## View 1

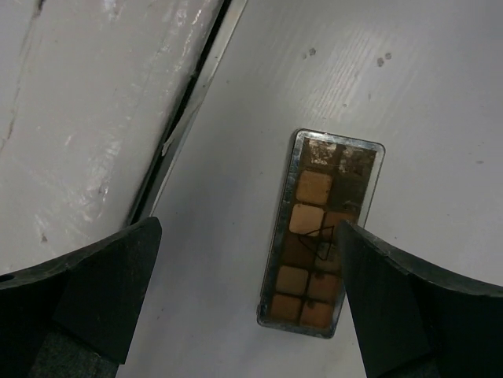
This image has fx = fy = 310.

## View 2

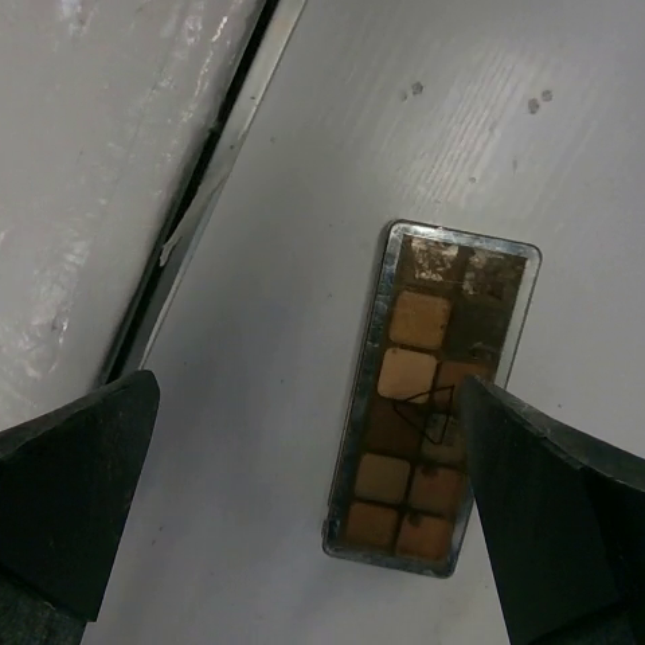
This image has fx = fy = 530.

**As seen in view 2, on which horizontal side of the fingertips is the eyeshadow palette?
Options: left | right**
right

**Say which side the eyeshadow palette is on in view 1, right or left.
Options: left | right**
right

